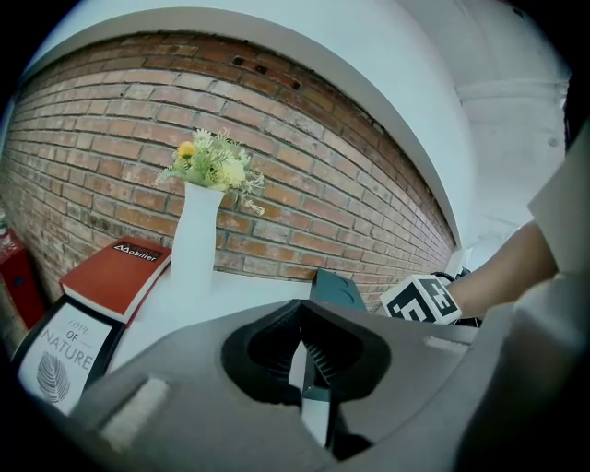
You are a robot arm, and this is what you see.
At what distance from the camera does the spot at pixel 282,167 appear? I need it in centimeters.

37.8

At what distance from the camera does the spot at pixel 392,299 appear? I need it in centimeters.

14.6

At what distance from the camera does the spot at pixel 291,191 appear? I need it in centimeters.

40.8

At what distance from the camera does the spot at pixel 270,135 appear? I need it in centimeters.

34.1

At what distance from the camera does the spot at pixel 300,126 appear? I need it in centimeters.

36.0

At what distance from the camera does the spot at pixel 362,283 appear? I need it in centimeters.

67.0

